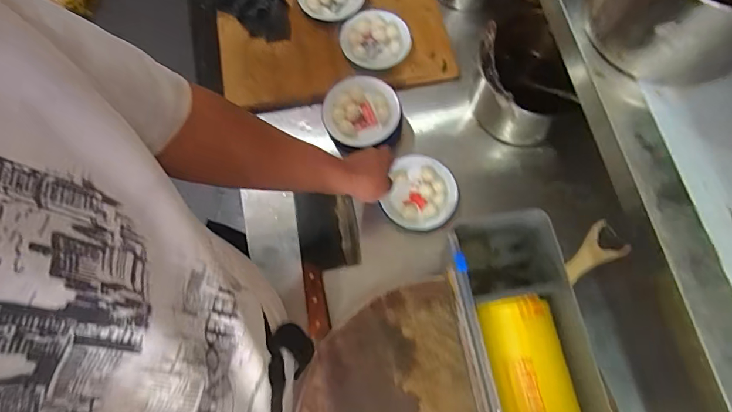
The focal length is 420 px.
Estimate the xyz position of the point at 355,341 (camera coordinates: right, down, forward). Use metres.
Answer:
(-0.015, 0.189, 0.583)

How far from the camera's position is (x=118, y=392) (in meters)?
0.24

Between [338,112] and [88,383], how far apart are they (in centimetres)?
58.9

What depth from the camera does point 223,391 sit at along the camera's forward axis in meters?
0.31

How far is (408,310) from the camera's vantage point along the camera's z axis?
59.4cm

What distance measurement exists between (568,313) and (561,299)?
17 millimetres

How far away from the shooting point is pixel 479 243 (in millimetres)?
636

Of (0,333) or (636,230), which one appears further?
(636,230)

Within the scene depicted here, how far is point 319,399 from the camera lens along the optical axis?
0.56 metres

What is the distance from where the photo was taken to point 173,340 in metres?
0.26

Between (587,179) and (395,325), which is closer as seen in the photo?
(395,325)

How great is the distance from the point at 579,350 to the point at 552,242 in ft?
0.41

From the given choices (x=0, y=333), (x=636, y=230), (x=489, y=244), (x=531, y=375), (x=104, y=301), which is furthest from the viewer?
(x=636, y=230)

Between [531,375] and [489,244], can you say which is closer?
[531,375]

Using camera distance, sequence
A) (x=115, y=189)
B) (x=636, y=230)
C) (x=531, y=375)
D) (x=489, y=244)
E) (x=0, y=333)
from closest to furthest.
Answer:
(x=0, y=333), (x=115, y=189), (x=531, y=375), (x=489, y=244), (x=636, y=230)

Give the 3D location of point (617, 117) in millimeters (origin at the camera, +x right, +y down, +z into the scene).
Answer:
(287, -101, 477)

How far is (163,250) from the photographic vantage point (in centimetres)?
27.5

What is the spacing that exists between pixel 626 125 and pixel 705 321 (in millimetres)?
215

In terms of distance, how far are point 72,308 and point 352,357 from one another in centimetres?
41.8

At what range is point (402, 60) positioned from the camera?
2.682 feet

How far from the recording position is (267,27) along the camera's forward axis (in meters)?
0.80

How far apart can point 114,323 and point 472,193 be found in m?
0.80

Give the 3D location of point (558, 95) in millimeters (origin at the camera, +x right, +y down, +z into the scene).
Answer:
(342, -196, 743)
